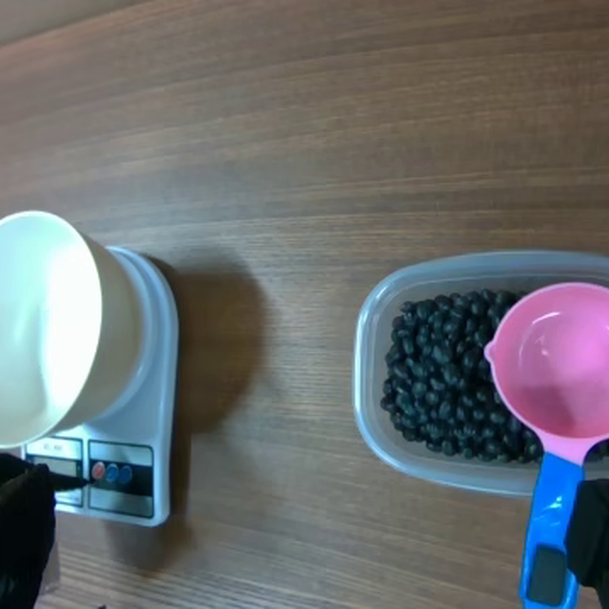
the scoop at (572, 352) left/right of gripper - Right
the white scale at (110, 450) depth estimate - 0.432 metres
required lateral move for the bowl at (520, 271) - Right
the white scale sideways correction - 0.168 metres left
the bowl distance along gripper axis - 0.197 metres
fingers to the scoop at (572, 352) forward along the gripper's axis - 0.172 metres
